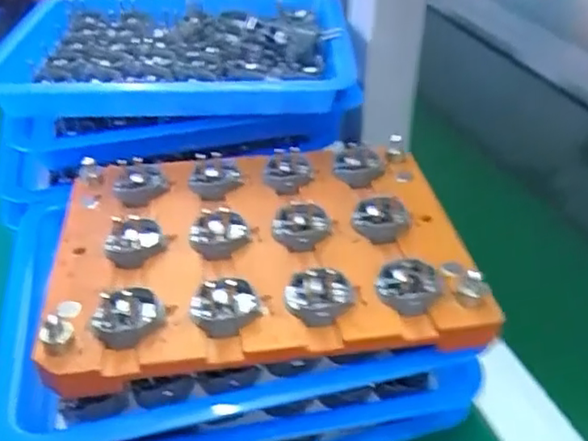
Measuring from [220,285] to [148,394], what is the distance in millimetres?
56

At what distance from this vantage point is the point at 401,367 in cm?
26.3

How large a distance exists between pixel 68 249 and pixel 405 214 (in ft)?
0.53

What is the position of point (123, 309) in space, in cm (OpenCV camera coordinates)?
(-7.0, 3.7, 26.0)

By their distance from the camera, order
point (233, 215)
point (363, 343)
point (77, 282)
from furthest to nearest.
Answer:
point (233, 215)
point (77, 282)
point (363, 343)

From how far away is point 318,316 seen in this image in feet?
0.84

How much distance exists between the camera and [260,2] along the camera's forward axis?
477 mm

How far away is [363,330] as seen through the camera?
0.827 ft

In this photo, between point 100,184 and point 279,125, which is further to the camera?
point 279,125

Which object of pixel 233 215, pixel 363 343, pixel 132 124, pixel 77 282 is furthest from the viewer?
pixel 132 124

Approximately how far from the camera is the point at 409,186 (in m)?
0.34

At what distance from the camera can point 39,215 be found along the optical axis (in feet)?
1.17

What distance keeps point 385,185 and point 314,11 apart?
18.9 centimetres

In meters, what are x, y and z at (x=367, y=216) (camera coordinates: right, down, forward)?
(0.036, -0.002, 0.309)

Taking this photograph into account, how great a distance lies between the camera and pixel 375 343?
0.25 metres

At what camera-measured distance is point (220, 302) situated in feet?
0.86

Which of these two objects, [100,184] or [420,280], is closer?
[420,280]

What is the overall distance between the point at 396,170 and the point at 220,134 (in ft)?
0.35

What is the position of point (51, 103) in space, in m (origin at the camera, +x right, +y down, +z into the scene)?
(-0.134, -0.064, 0.350)

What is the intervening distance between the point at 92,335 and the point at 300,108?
7.09 inches

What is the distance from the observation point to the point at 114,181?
33.7cm

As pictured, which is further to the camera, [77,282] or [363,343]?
[77,282]

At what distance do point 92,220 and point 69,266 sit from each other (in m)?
0.04
